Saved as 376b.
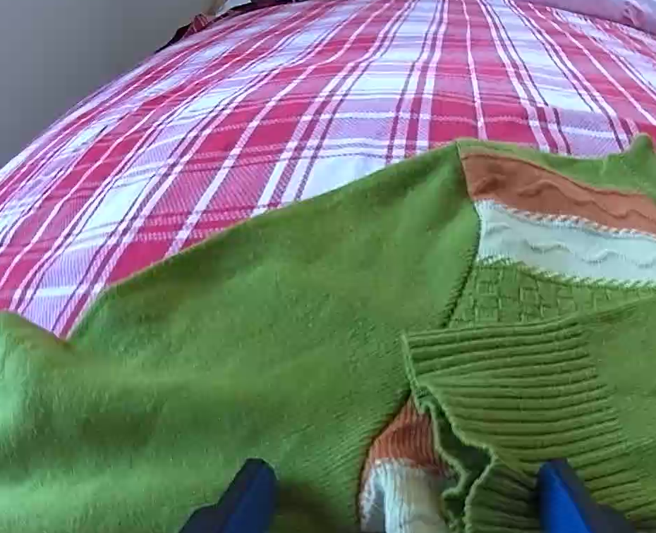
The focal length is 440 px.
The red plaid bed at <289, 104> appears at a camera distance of 13.5 inches.
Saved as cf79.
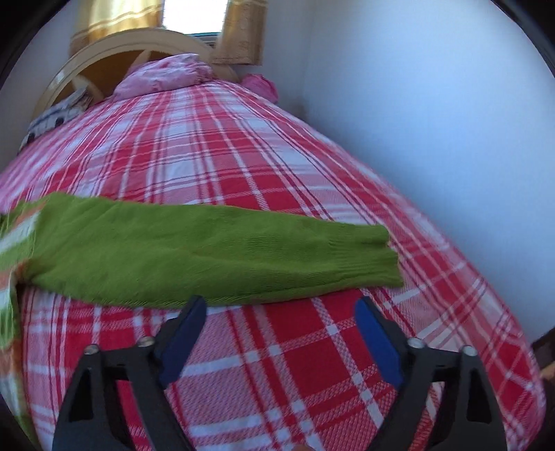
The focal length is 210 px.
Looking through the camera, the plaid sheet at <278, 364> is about 4.4 inches away.
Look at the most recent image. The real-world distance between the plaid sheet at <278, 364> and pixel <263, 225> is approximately 4.5 inches.
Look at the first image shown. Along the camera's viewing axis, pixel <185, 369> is 5.7 inches out.
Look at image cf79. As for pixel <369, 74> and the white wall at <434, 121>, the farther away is pixel <369, 74>.
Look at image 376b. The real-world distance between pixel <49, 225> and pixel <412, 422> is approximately 12.2 inches.
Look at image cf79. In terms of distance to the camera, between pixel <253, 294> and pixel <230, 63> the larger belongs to pixel <230, 63>.
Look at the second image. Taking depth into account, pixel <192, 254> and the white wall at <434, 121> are 42.7 inches apart.
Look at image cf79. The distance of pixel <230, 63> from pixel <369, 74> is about 36.7 inches.
